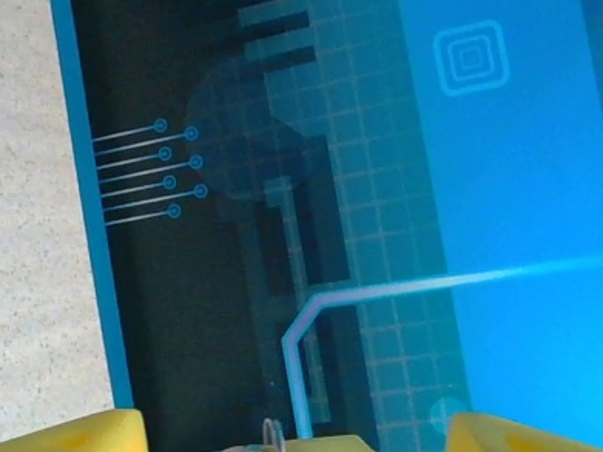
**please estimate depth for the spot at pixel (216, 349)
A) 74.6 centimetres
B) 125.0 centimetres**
A

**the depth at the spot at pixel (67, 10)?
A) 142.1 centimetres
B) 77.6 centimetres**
B

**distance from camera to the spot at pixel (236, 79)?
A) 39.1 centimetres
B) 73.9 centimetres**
B

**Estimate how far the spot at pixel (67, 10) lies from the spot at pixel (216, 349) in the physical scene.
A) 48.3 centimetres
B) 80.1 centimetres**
A

